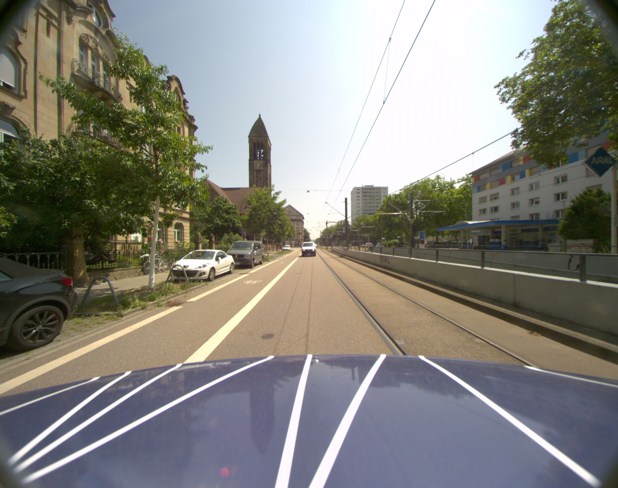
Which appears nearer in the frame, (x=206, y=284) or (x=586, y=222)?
(x=206, y=284)

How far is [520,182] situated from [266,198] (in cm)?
4994

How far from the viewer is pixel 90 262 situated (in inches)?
384

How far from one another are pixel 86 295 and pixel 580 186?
55.0 metres

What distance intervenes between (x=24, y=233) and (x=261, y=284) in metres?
7.53

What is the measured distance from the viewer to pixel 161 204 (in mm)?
7414

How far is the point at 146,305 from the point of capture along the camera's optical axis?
593cm

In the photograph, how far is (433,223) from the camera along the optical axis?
7806cm

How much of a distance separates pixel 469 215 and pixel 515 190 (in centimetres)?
2075

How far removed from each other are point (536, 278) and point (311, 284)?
1244cm

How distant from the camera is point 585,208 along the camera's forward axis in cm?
2043

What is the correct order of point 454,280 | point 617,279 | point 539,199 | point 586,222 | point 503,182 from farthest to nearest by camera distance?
point 503,182
point 539,199
point 586,222
point 617,279
point 454,280

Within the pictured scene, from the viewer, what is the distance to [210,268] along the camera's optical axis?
9.74 metres

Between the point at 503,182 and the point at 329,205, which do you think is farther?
the point at 503,182

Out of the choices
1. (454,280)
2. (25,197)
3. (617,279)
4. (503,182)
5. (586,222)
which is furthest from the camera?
(503,182)

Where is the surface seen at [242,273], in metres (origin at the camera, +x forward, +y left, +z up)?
(13.41, 4.17, -1.67)

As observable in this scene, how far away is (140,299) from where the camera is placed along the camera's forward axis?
6468mm

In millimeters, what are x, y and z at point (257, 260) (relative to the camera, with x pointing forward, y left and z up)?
(16519, 3988, -1067)

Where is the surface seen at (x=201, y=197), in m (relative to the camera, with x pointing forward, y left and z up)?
(6.72, 3.36, 1.50)

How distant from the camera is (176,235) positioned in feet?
77.6

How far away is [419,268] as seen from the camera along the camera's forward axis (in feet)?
27.7

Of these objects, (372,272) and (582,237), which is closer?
(372,272)

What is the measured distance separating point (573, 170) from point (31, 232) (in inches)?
2271
